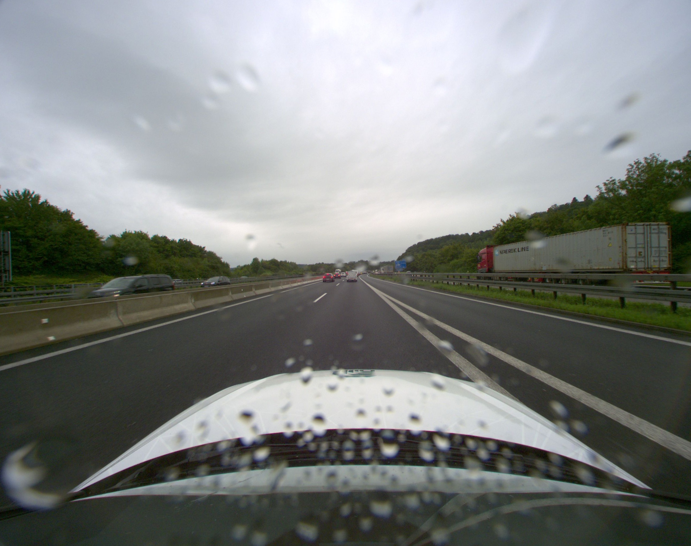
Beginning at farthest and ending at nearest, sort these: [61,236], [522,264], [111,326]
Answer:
[61,236] > [522,264] > [111,326]

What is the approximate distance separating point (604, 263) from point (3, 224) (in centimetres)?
6467

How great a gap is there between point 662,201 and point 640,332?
156 ft

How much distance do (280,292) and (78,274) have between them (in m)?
46.2

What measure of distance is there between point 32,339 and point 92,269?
54507mm

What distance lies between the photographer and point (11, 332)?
537 centimetres

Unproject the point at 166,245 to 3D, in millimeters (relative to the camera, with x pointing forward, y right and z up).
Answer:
(69366, -49239, 6861)

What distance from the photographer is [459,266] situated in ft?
201

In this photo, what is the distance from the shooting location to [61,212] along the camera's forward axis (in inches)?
1662

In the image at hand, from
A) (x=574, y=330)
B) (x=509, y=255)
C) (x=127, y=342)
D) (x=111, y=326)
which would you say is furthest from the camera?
(x=509, y=255)

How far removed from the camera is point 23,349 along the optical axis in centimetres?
538

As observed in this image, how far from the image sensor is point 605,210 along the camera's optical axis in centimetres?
4080

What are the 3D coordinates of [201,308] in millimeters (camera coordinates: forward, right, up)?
(11621, -6711, -1657)

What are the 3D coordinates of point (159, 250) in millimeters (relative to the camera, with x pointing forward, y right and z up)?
(67606, -49886, 5499)

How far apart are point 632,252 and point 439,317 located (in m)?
13.2

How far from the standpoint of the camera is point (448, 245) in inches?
2997

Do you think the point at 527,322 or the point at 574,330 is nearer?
the point at 574,330

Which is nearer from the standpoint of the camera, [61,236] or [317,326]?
[317,326]

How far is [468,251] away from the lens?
62.0 m

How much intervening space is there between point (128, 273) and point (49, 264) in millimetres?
11276

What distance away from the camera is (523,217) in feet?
129

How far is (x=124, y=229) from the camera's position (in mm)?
63068

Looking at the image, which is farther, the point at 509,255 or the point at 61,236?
the point at 61,236
